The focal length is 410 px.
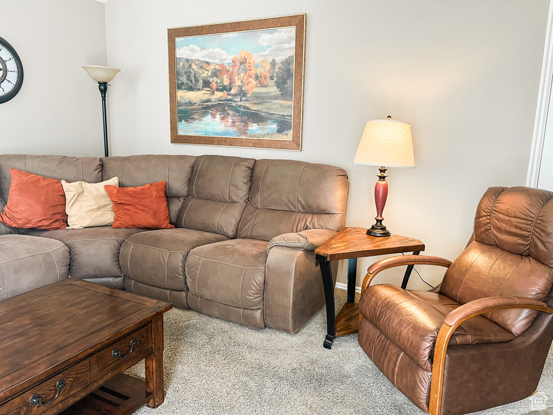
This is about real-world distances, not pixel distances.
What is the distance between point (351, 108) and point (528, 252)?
166 cm

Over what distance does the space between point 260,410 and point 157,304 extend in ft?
2.19

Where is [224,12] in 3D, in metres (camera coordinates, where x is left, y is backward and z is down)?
(0.46, -3.61, -1.70)

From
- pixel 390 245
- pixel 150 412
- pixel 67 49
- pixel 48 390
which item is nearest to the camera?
pixel 48 390

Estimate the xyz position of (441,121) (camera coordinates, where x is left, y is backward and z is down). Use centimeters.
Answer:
(-115, -288, -60)

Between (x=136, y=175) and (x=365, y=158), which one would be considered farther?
(x=136, y=175)

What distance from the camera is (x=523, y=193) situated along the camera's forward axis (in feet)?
6.79

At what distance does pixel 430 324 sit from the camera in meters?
1.79

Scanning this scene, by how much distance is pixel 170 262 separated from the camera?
2.76m

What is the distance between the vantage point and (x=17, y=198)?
3064 mm

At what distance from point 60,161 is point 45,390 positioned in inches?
98.2

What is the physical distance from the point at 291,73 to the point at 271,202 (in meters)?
1.09

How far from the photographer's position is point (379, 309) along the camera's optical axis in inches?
81.0

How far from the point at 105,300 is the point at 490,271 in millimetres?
1892

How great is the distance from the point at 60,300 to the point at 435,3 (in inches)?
114

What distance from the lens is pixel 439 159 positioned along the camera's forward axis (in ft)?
9.61

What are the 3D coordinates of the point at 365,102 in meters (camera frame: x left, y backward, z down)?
(-0.67, -3.12, -0.79)

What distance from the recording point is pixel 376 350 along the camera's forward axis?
81.7 inches

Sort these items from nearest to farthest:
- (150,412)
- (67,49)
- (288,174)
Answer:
1. (150,412)
2. (288,174)
3. (67,49)

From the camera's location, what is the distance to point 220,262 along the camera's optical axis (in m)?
2.60

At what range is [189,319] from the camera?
270 centimetres

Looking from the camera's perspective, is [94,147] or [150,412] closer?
[150,412]

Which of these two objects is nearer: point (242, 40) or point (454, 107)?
point (454, 107)
